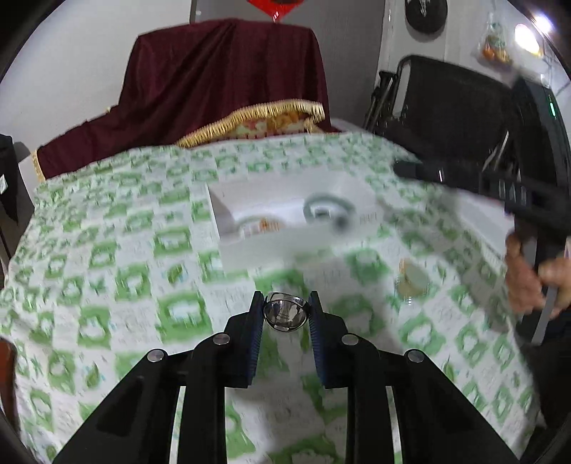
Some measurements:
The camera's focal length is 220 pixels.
The z-distance from the camera to the spot at [114, 182] is 12.2 inches.
The z-distance from the camera to the spot at [387, 255] is 9.2 inches.
The z-distance from the camera to the spot at [139, 181] is 12.4 inches.
The z-distance from the camera to the spot at [284, 267] is 8.3 inches.
The z-distance from the camera to the spot at [431, 211] is 12.3 inches.
The z-distance from the camera to the spot at [166, 82] is 11.6 inches.
The spot at [437, 178] appears at a camera distance of 4.8 inches.
The 3D distance between the spot at [139, 181] and the spot at [431, 211] comes to 20.2 inches.
